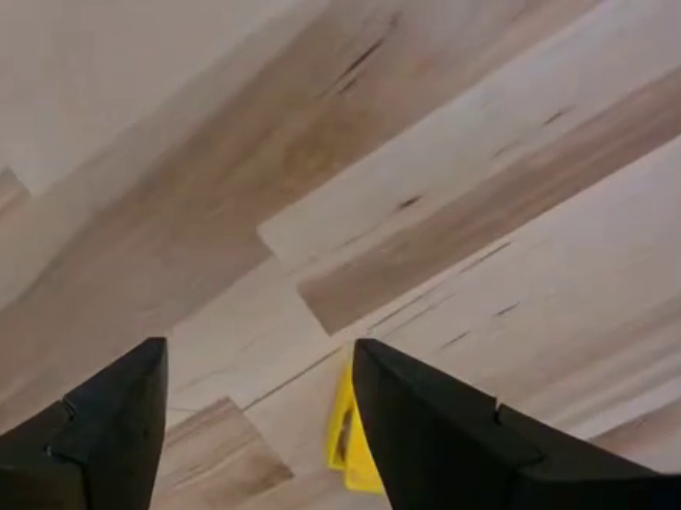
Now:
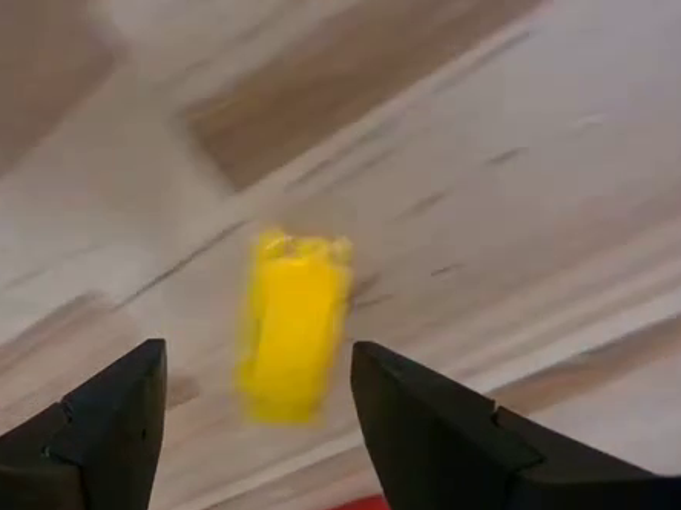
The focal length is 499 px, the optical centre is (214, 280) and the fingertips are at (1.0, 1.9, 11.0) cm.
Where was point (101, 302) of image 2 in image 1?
[232, 405]
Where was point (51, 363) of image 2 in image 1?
[185, 452]
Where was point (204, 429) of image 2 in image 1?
[296, 505]
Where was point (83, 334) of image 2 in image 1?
[213, 430]
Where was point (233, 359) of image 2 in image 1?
[322, 450]
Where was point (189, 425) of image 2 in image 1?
[282, 501]
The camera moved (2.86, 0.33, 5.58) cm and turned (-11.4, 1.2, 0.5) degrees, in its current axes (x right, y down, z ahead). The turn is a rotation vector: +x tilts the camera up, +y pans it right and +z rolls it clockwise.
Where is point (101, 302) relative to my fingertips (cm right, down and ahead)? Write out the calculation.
In image 1: (232, 405)
Lens distortion: small
With the camera's turn undone = (232, 405) rotated by (11.4, -1.2, -0.5) degrees = (222, 303)
Parallax in x = 222 - 101 = 121 px
Pixels from centre = 222 - 214 = 8 px
Depth = (focal length * move right - pixels from centre * move ahead) / parallax = (499 * 2.86 - 8 * 5.58) / 121 = (1427.14 - 44.64) / 121 = 1382.5 / 121 = 11.4 cm
Right of the camera = (x - centre x) * depth / focal length = (101 - 214) * 11.4 / 499 = -2.6 cm
Down from the camera = (y - centre y) * depth / focal length = (302 - 280) * 11.4 / 499 = 0.5 cm
From the fingertips = (right, down, depth) - fingertips = (-2.6, 0.5, 11.4) - (1.0, 1.9, 11.0) = (-3.6, -1.4, 0.4) cm
Between the fingers? maybe
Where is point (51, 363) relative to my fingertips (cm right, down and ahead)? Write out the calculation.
In image 1: (185, 452)
Lens distortion: small
With the camera's turn undone = (185, 452) rotated by (11.4, -1.2, -0.5) degrees = (177, 347)
Parallax in x = 177 - 51 = 126 px
Pixels from centre = 177 - 214 = -37 px
Depth = (focal length * move right - pixels from centre * move ahead) / parallax = (499 * 2.86 - (-37) * 5.58) / 126 = (1427.14 - (-206.46)) / 126 = 1633.6 / 126 = 13.0 cm
Right of the camera = (x - centre x) * depth / focal length = (51 - 214) * 13.0 / 499 = -4.2 cm
Down from the camera = (y - centre y) * depth / focal length = (363 - 280) * 13.0 / 499 = 2.2 cm
From the fingertips = (right, down, depth) - fingertips = (-4.2, 2.2, 13.0) - (1.0, 1.9, 11.0) = (-5.2, 0.3, 2.0) cm
Between the fingers? no
